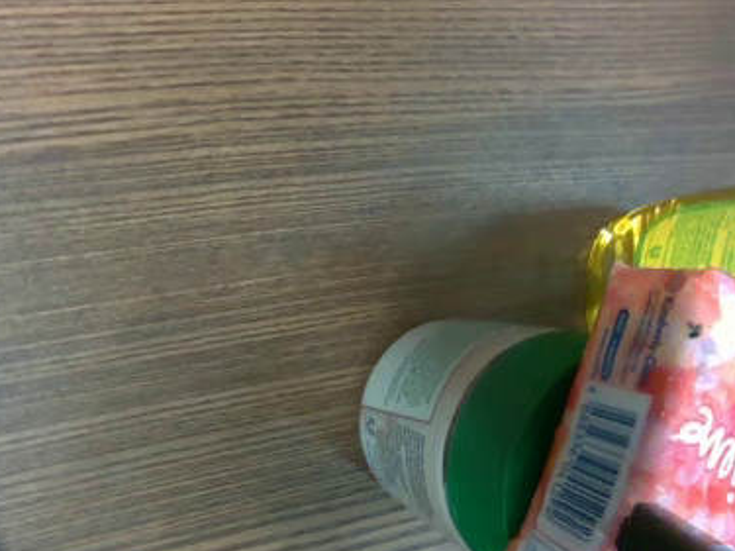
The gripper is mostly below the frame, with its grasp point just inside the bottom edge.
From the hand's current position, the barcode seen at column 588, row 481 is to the right.
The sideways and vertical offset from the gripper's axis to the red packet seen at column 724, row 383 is 3.1 in to the right and 0.4 in up.
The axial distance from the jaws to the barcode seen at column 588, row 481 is 1.0 in.
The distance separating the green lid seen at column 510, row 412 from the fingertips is 2.6 in.
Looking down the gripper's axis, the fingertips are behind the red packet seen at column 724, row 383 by 1.1 in.
